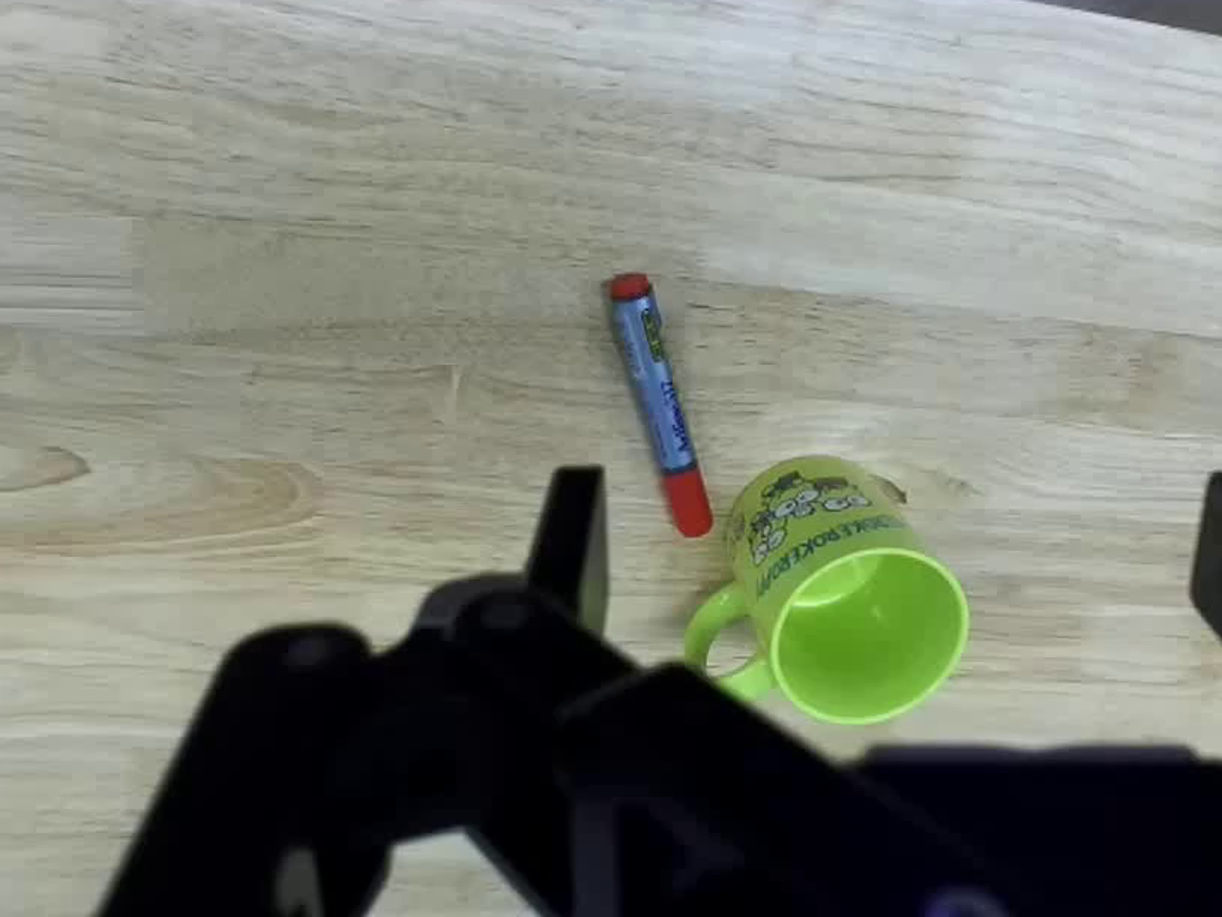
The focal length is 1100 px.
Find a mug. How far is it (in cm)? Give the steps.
Location: (868, 631)
Edges: (732, 556), (967, 639)
Size in the image = sqrt((967 - 732)^2 + (639 - 556)^2) = 249 px
Physical size: about 10.8 cm
Distance from the camera = focal length * physical size / size in the image = 1100 * 10.8 / 249 = 47.7 cm
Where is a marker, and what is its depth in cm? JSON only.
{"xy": [658, 396], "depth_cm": 48.5}
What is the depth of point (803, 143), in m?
0.478
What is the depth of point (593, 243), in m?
0.475
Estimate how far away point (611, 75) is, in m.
0.452
